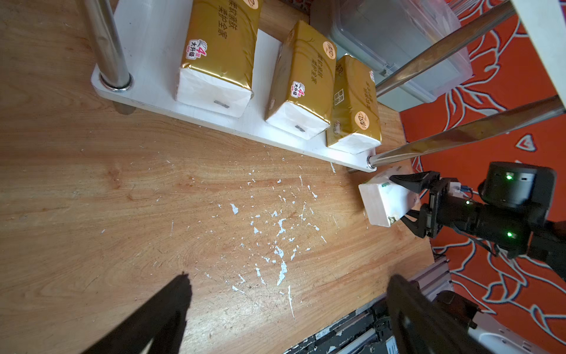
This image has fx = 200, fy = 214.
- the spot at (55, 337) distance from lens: 0.208 m
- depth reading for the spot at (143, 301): 0.250 m
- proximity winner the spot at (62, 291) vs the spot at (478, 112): the spot at (62, 291)
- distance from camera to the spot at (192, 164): 0.316 m
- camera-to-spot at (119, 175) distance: 0.265 m
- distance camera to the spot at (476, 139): 0.298 m
